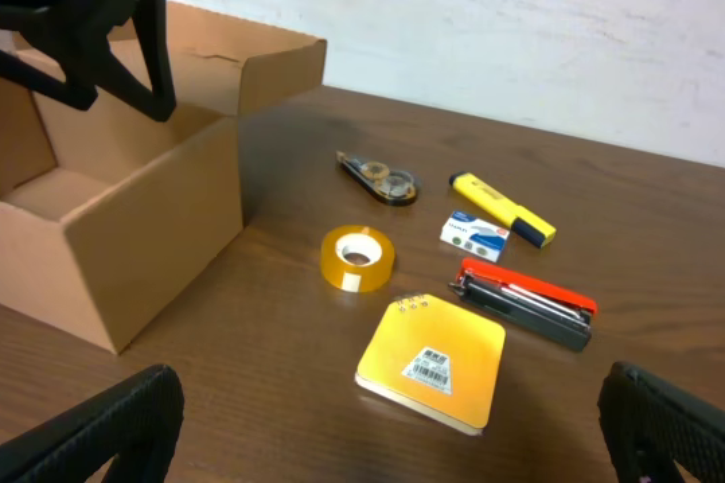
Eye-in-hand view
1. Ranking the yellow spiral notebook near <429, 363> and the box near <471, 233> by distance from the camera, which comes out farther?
box
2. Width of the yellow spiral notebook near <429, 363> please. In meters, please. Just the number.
0.078
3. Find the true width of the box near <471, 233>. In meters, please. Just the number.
0.030
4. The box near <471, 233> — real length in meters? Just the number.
0.051
